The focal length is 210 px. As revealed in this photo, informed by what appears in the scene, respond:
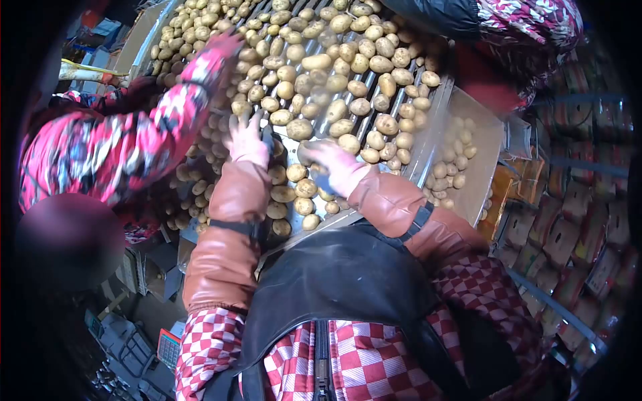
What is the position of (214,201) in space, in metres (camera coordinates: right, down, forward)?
(-0.214, 0.002, 0.324)

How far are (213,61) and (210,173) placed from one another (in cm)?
29.6

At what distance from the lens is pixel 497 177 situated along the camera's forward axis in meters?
1.011

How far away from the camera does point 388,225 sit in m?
0.342

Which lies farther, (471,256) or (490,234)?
(490,234)

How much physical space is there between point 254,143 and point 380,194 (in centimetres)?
25.7

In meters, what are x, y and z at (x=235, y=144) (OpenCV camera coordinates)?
(-0.206, -0.116, 0.382)

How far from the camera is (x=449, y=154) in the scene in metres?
0.631

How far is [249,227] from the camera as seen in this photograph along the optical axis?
0.342 meters

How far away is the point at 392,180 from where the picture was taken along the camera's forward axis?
1.149ft

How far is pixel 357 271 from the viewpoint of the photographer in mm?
236

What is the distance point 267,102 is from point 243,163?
19.3 cm

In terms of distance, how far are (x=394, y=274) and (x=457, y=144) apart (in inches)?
25.19

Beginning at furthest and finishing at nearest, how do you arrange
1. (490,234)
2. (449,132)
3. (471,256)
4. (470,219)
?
(490,234) > (449,132) > (470,219) > (471,256)

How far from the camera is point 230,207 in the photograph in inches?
12.17

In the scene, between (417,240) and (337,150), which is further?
(337,150)

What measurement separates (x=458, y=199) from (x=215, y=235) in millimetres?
767

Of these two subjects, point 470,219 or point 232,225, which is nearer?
point 232,225

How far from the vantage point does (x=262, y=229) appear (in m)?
0.384

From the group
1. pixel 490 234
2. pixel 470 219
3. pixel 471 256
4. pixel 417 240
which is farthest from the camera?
pixel 490 234

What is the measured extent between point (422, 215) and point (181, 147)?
429mm

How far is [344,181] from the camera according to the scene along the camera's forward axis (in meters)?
0.371

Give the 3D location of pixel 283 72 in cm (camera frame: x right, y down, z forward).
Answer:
(-12.4, -31.0, 41.4)
